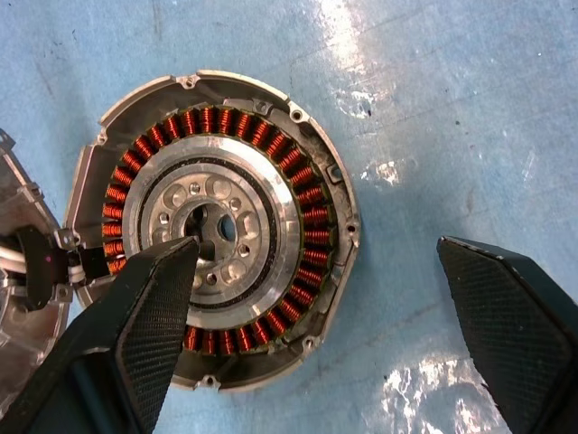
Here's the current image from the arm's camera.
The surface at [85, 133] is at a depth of 6.1 in.
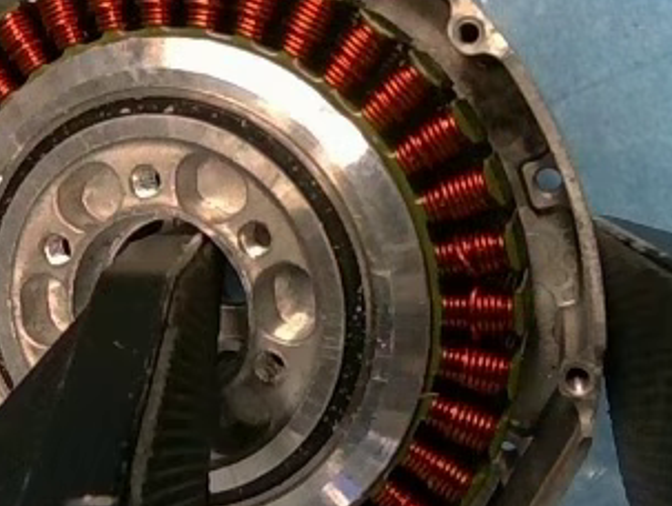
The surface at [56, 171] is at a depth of 3.9 in.
